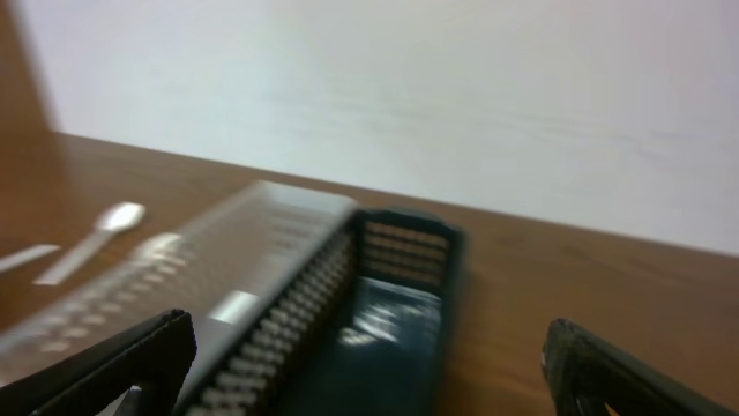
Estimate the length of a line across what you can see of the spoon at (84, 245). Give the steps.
Actual span ≈ 16.2 cm
Edges: (37, 283), (138, 204)
Apparent span = √((138 − 37)² + (283 − 204)²) = 128 px
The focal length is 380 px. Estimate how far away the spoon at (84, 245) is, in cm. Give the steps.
Distance from the camera = focal length × actual span / apparent span = 380 × 16.2 / 128 = 48.1 cm
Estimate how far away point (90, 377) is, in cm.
6.3
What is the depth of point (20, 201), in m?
0.567
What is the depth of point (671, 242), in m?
0.514
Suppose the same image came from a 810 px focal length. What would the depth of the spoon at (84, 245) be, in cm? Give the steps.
Distance from the camera = focal length × actual span / apparent span = 810 × 16.2 / 128 = 102.5 cm
